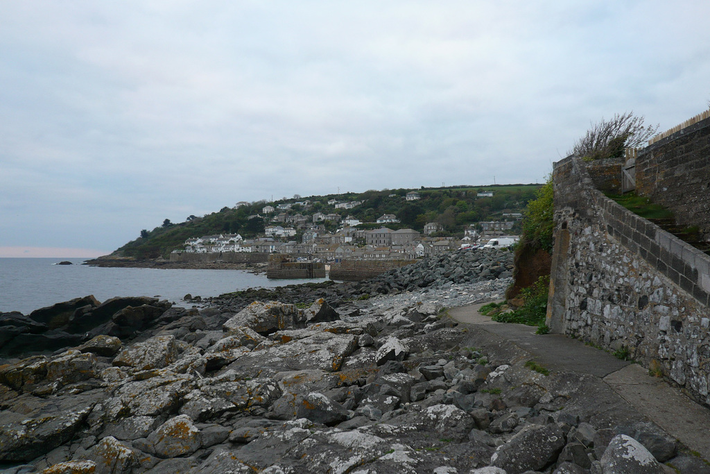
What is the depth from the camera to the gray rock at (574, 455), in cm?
405.1
